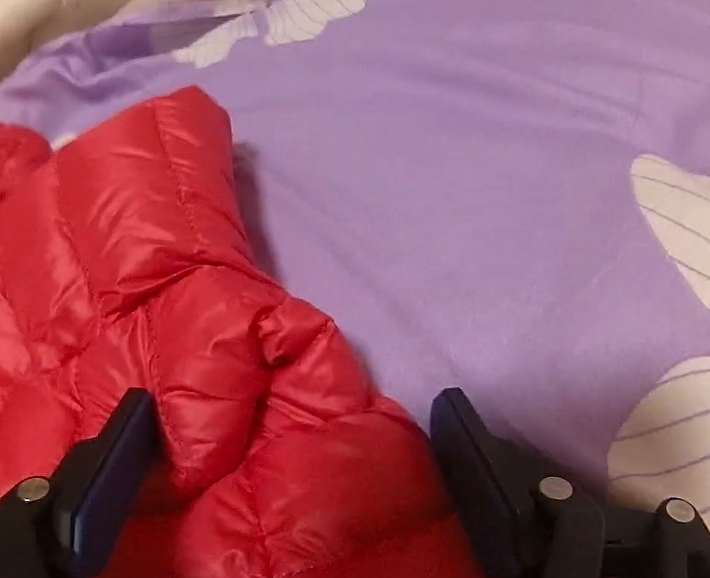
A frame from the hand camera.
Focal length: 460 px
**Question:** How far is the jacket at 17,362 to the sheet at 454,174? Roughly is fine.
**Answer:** 7 inches

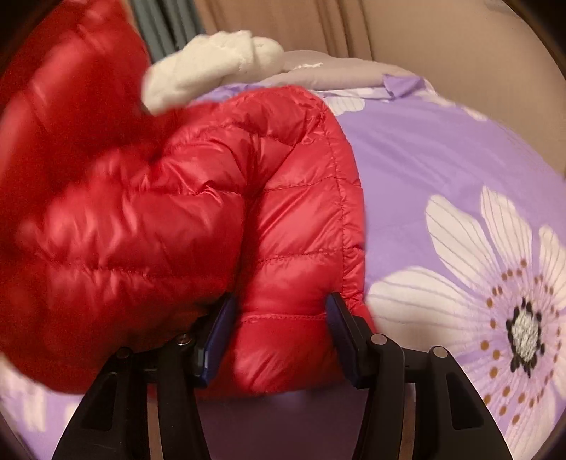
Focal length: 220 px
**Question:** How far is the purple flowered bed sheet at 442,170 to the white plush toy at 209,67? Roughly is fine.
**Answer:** 21 inches

